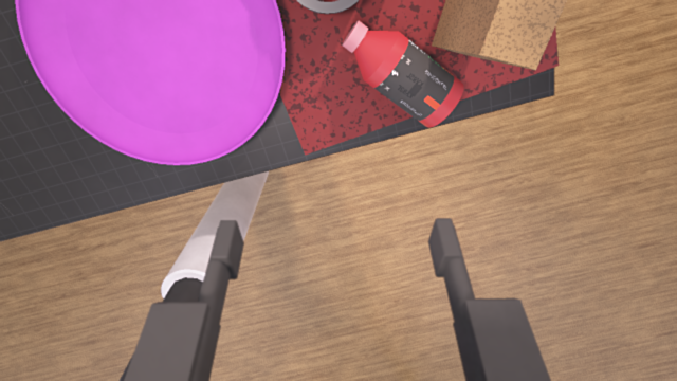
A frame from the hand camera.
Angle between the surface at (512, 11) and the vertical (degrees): 90
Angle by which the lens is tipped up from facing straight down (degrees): 25
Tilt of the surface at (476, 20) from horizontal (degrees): 90
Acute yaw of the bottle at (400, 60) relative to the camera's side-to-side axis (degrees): 35
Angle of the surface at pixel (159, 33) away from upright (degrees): 90
